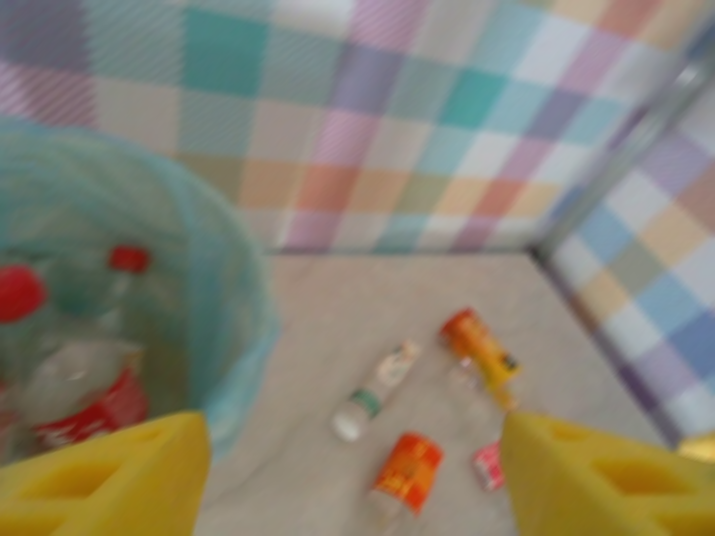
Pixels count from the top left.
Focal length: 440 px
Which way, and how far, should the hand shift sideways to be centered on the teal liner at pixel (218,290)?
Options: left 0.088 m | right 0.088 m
left 0.088 m
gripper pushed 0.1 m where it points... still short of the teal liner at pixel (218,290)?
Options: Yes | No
Yes
